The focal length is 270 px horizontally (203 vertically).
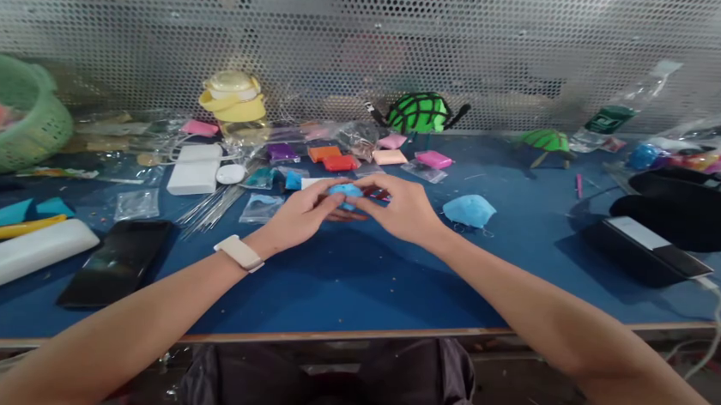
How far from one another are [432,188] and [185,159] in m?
0.467

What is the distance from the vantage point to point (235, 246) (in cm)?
29.5

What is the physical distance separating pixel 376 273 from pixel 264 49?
674 millimetres

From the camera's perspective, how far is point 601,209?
1.690ft

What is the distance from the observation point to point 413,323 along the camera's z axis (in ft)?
0.986

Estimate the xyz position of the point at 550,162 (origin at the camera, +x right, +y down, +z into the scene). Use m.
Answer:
(0.400, -0.109, 0.612)

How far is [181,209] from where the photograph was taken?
41.7 cm

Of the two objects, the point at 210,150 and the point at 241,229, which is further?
the point at 210,150

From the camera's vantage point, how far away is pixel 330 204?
0.342m

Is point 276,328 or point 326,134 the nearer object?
point 276,328

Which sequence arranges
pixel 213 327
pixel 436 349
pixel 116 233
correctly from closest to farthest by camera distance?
1. pixel 213 327
2. pixel 116 233
3. pixel 436 349

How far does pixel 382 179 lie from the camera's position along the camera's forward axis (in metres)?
0.341

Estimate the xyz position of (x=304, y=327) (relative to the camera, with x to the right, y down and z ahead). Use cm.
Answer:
(-6.4, 18.8, 28.1)

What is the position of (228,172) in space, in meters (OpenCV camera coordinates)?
(-0.238, -0.070, 0.476)

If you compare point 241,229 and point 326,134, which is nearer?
point 241,229

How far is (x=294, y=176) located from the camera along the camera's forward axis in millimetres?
484

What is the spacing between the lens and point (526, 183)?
1.846 ft

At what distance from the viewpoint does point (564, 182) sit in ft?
1.894

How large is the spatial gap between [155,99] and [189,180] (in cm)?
36.4

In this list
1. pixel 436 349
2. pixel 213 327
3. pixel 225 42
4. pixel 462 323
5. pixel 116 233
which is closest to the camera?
pixel 213 327

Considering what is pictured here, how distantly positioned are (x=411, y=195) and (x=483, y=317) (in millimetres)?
213

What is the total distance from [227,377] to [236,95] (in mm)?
673

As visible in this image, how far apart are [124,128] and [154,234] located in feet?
1.232
